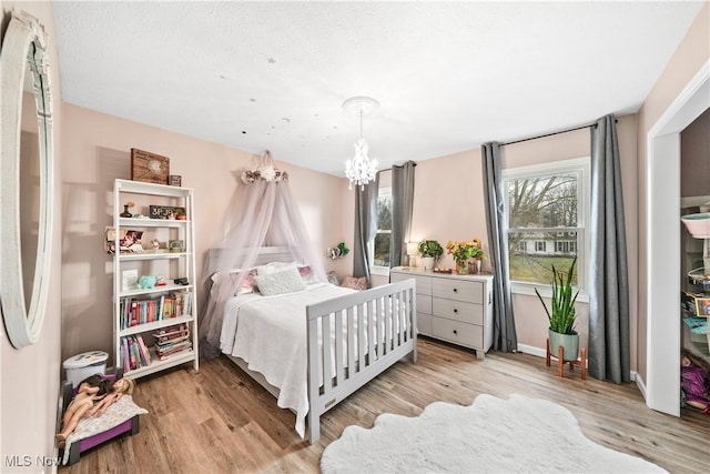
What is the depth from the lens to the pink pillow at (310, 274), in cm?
353.3
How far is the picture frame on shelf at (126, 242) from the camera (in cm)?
239.5
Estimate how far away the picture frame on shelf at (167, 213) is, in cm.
264.8
